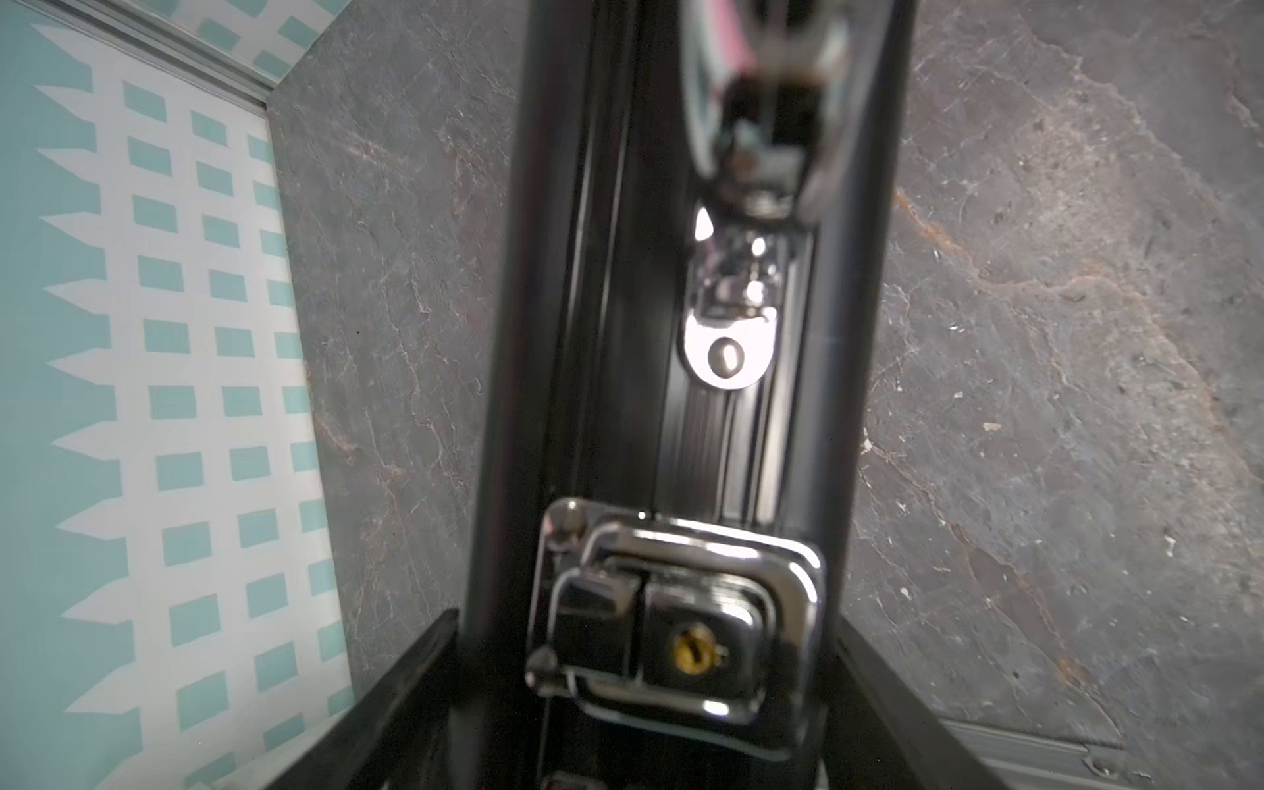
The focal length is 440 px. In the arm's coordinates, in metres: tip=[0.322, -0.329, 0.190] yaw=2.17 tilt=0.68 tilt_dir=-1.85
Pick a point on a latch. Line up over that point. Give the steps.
Latch: at (673, 615)
Spot straight below the gripper: (639, 632)
Gap right in the image ≈ 0.019 m
Gap up in the image ≈ 0.017 m
Image right, in the arm's axes = (cos(yaw), sin(yaw)) = (cos(2.17), sin(2.17)) = (-0.564, 0.826)
Image up, in the arm's axes = (-sin(yaw), cos(yaw)) = (-0.826, -0.564)
Move = gap right × image right + gap up × image up = 0.019 × (-0.564, 0.826) + 0.017 × (-0.826, -0.564) = (-0.025, 0.006) m
New position = tip + move = (0.322, -0.329) + (-0.025, 0.006) = (0.297, -0.323) m
Distance to move = √((-0.025)² + 0.006²) = 0.026 m
Already lined up (within 0.02 m)? 0.026 ≥ 0.02, so no
